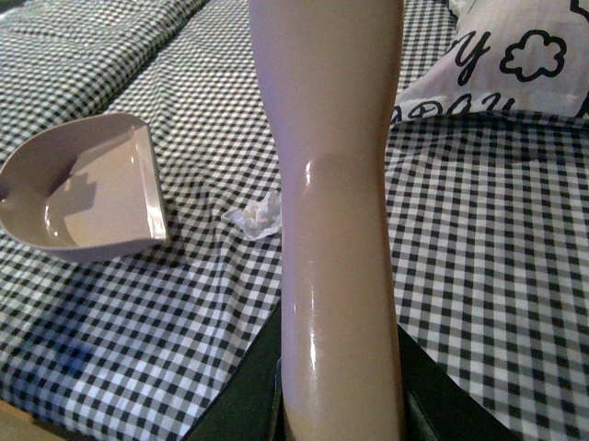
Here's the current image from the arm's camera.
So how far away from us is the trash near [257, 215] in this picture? Maybe 510 mm.
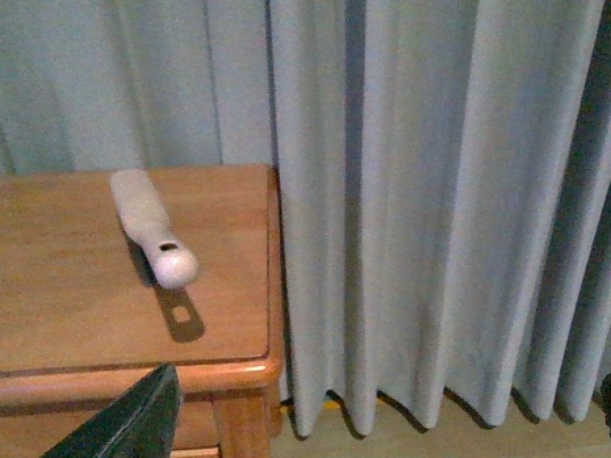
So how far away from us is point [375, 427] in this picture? Maybe 993 mm.
